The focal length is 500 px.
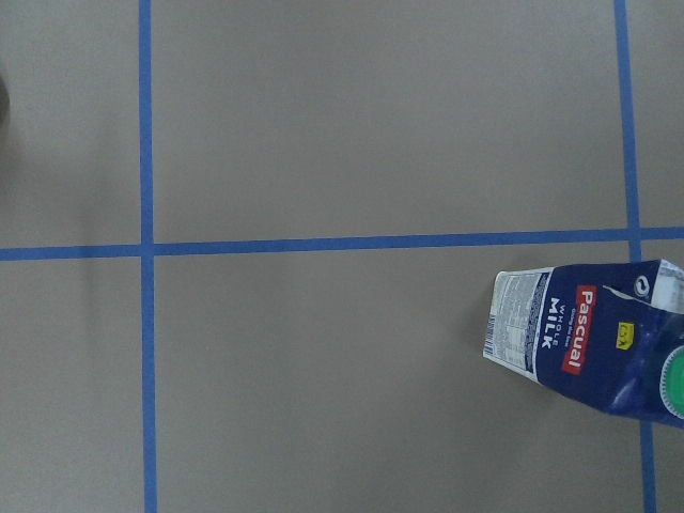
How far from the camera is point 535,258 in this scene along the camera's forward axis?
411mm

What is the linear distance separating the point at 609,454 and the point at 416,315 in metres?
0.194

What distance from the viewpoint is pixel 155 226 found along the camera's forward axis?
41.0 cm

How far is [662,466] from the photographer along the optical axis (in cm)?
40.4

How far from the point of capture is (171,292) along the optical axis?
0.408 m

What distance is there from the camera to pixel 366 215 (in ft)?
1.351

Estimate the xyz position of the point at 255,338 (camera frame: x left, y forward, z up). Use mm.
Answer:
(71, 407, -65)

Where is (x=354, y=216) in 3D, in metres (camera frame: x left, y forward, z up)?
(-0.010, 0.412, 0.036)

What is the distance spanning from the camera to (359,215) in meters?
0.412

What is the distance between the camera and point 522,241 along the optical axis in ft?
1.351

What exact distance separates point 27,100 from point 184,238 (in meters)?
0.177

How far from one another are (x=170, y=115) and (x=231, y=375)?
0.221m

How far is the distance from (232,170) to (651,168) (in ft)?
1.146

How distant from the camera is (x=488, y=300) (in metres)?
0.410

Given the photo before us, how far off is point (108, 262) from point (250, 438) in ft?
0.608

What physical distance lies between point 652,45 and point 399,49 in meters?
0.215

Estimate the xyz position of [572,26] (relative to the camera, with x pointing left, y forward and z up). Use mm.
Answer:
(-194, 419, 197)

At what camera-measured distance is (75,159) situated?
41.2cm
